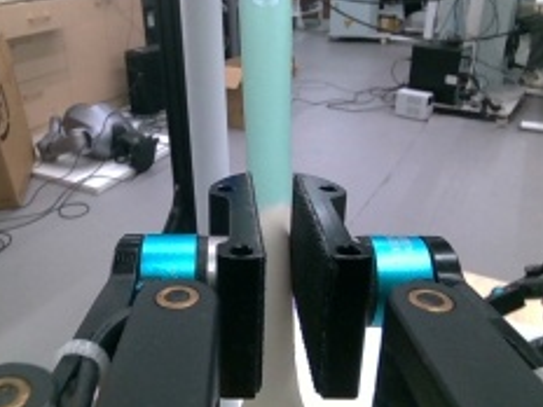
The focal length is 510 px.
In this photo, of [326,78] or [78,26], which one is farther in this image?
[326,78]

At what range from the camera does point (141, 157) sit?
2428mm

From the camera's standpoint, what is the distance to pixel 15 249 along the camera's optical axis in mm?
1863

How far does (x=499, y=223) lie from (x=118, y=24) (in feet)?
8.112

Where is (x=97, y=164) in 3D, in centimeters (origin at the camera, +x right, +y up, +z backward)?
(-87.9, 19.5, -248.4)

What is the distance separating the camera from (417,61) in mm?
3312

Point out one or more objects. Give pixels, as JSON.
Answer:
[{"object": "long handle", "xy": [267, 66]}]

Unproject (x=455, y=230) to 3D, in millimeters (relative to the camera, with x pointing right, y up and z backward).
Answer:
(716, -104, -2077)

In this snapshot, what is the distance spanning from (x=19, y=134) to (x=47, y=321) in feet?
3.841

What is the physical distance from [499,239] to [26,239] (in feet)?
6.000

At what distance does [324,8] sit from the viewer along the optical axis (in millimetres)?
5738

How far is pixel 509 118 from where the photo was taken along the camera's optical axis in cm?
330.3

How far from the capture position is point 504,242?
2.011m

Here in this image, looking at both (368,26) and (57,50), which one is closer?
(57,50)

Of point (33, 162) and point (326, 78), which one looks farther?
point (326, 78)

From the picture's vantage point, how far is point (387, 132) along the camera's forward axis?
306.2 centimetres

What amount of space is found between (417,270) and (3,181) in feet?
7.631

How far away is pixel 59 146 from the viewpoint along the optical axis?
250.4cm
